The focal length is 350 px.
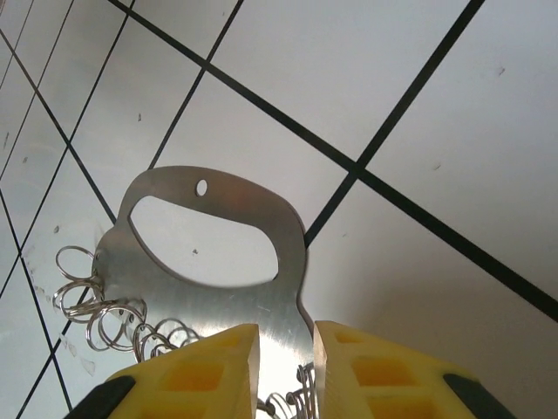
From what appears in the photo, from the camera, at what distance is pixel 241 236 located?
0.455 feet

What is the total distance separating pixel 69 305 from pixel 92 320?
0.143 feet

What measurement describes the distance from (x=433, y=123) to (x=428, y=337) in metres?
0.061

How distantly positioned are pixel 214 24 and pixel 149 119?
61 millimetres

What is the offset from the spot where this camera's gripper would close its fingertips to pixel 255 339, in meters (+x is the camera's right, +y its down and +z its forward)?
(-0.008, -0.005, -0.012)

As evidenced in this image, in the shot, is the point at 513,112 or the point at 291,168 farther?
the point at 291,168

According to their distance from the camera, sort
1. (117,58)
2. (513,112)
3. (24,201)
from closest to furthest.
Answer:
(513,112) < (117,58) < (24,201)

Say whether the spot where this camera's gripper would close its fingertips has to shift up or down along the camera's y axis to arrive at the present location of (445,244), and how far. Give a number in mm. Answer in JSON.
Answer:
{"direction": "up", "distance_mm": 26}

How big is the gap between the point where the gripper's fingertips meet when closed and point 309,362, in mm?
27

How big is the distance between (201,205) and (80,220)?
11.3 centimetres

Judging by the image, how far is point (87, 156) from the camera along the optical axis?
225mm

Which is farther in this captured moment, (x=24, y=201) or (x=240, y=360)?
(x=24, y=201)

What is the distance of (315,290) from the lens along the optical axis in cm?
11.6

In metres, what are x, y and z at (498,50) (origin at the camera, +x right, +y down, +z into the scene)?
(0.060, -0.045, 0.094)

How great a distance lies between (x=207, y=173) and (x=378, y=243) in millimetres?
85

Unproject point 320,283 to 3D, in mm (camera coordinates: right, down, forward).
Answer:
(14, 23, 115)

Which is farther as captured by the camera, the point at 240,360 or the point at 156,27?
the point at 156,27

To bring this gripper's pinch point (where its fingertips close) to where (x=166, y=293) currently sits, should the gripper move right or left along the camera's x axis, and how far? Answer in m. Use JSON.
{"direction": "left", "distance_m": 0.054}

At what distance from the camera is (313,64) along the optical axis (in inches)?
5.10

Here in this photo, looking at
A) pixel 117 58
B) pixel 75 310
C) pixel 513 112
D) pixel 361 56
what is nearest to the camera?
pixel 513 112

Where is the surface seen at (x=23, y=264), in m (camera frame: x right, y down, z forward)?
(-0.196, 0.040, 0.262)

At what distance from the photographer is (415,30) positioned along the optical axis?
10.8 cm

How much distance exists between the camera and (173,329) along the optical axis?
15.3 centimetres

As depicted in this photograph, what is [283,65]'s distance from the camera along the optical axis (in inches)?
5.42

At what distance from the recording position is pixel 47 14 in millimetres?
308

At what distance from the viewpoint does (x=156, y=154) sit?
180mm

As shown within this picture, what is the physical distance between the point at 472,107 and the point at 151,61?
0.564 feet
